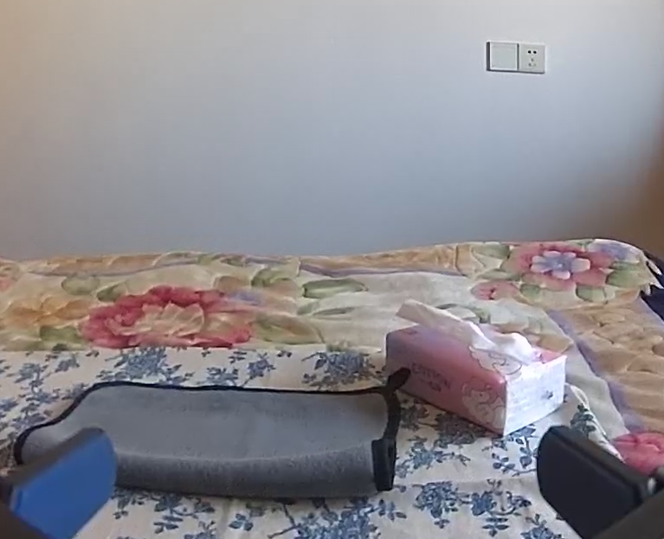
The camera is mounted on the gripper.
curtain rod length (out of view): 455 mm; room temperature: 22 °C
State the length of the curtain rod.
455 mm
How far is the surface at <147, 93> from me, looking through this camera? In feet, please. Leave out the unit.
5.9
depth check: the surface at <77, 5> vs the folded towel at <240, 438>, which is farther
surface at <77, 5>
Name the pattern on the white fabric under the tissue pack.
Blue flowers and leaves
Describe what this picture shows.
A folded grey cloth with black edging and a pink pack of tissues lie on floral fabrics in front of a plain wall, with two gripper fingers at the lower edges.
